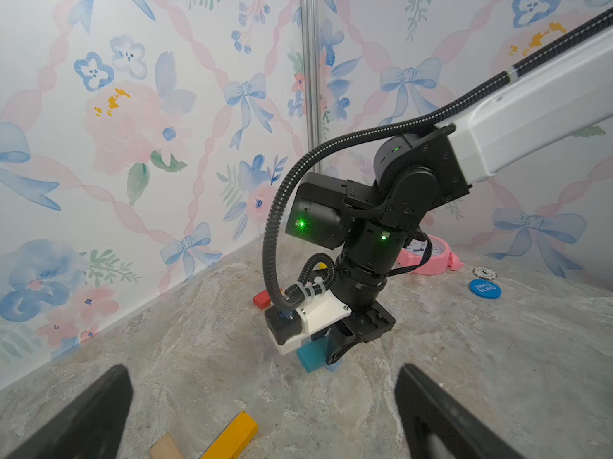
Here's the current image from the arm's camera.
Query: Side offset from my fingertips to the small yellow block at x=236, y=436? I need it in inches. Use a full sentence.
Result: Measured sideways from the fingers, the position of the small yellow block at x=236, y=436 is 1.5 inches left.
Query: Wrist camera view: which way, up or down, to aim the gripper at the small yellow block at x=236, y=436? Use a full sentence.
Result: To point right at the small yellow block at x=236, y=436, the image-frame shift for the gripper is down.
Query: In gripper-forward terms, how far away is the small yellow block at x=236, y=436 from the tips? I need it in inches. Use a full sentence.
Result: To be level with the small yellow block at x=236, y=436, the gripper must still advance 5.6 inches.
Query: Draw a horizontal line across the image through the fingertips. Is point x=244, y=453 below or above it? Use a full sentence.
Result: Point x=244, y=453 appears below the fingertips in the image.
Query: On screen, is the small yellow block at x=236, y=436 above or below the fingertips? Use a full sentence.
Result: In the image, the small yellow block at x=236, y=436 is below the fingertips.
